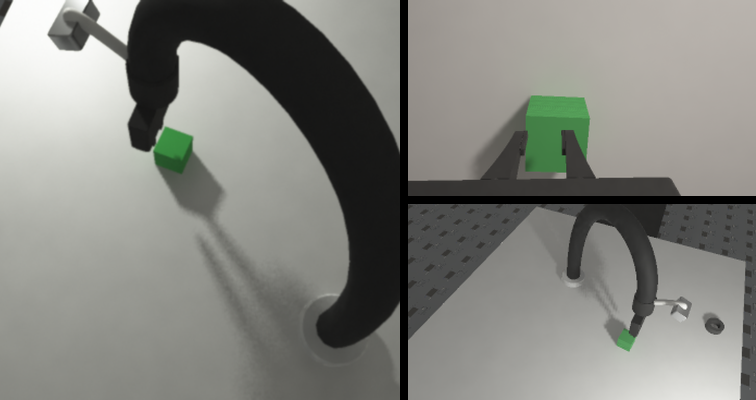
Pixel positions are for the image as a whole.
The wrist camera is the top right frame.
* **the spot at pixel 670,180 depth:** 117 mm
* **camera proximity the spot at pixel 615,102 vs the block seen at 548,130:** the block seen at 548,130
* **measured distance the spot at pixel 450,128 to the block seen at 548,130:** 95 mm
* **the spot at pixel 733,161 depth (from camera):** 271 mm
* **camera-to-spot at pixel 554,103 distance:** 219 mm
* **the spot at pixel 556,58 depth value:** 226 mm
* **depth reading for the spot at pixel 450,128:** 238 mm
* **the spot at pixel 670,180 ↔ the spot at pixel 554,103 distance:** 119 mm
